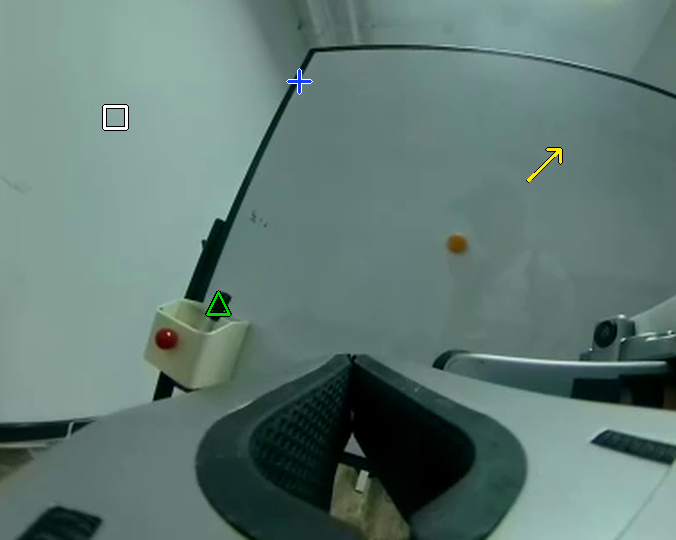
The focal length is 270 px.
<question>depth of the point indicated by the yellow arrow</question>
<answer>I'd say 16.7in.</answer>
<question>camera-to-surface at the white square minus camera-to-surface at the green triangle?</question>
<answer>It's 21.5in deeper.</answer>
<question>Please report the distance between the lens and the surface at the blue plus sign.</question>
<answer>Close to 24.6in.</answer>
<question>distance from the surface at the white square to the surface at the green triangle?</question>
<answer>About 49.8in apart.</answer>
